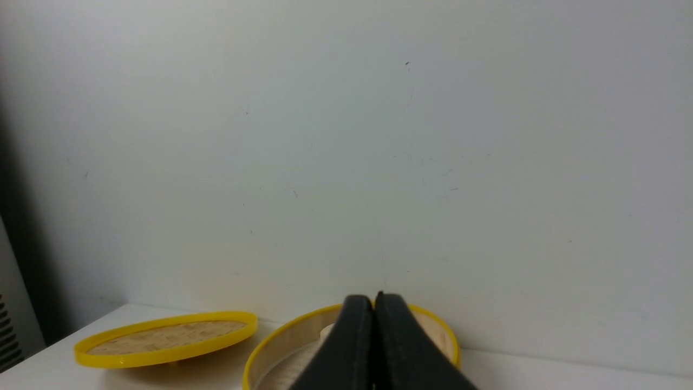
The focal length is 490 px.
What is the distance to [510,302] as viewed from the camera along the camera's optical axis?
629mm

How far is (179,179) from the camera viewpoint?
78.8cm

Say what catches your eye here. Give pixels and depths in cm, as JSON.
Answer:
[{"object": "basket", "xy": [281, 329], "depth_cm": 66.5}]

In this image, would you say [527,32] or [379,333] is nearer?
[379,333]

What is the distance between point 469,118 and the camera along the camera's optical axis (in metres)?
0.567

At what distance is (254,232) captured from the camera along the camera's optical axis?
0.764 meters

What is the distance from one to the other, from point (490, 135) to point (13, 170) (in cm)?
92.0

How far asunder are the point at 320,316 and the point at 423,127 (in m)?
0.308

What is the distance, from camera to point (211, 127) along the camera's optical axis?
724 mm

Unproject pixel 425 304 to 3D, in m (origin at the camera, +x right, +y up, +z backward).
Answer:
(0.096, -0.141, -0.687)

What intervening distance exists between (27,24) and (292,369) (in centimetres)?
70.2

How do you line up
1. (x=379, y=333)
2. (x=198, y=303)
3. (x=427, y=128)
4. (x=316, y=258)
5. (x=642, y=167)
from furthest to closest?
1. (x=198, y=303)
2. (x=316, y=258)
3. (x=427, y=128)
4. (x=642, y=167)
5. (x=379, y=333)

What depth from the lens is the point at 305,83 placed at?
2.093 feet

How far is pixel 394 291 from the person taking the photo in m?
0.701

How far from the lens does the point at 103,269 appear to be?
973 millimetres

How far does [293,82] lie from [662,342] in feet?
1.779

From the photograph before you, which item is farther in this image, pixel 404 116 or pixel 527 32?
pixel 404 116

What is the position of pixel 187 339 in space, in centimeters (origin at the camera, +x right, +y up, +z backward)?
(-25.1, -20.1, -73.0)
